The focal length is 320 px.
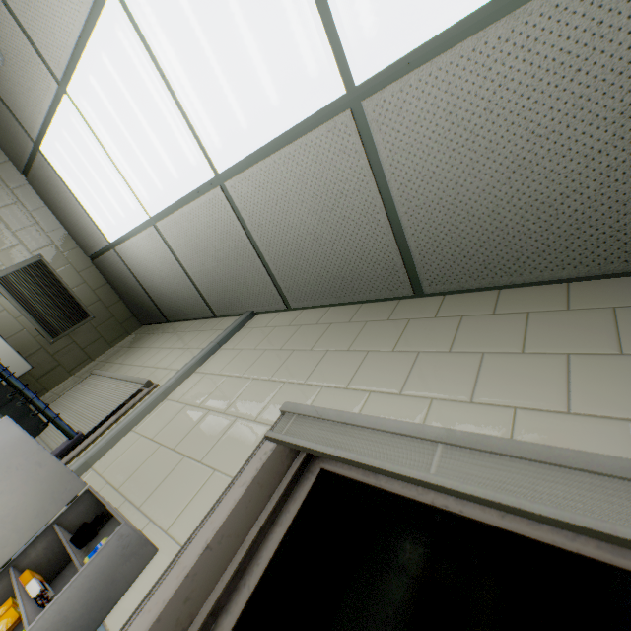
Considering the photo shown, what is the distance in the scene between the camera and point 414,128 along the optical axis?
126 cm

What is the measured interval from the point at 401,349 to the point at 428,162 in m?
0.80

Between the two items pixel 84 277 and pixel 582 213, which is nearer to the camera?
pixel 582 213

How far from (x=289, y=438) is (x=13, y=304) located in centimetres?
373

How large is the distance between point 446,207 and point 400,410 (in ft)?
2.91

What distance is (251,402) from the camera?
1.58 metres

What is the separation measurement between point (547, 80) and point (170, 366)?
2672 millimetres

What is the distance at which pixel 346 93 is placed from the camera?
1.32 metres

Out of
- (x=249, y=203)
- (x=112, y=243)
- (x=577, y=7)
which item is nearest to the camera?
(x=577, y=7)

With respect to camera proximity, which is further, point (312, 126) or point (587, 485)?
point (312, 126)

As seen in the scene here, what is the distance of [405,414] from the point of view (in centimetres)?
110

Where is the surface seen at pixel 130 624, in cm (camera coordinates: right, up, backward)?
(-50, -83, -85)

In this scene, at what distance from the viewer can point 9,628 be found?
0.95 meters

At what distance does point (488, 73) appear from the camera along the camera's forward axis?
106cm

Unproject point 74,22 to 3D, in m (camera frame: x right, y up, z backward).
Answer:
(-1.39, 1.69, -1.82)

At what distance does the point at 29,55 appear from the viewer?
2191 millimetres

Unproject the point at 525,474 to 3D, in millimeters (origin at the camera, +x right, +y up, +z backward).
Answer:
(486, -367, -728)

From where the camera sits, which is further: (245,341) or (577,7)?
(245,341)

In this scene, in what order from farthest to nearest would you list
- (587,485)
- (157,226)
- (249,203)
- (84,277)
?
(84,277) > (157,226) > (249,203) > (587,485)

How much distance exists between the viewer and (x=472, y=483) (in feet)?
2.50

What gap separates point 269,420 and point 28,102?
3224mm

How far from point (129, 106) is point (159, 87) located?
36cm

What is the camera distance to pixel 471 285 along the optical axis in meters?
1.52
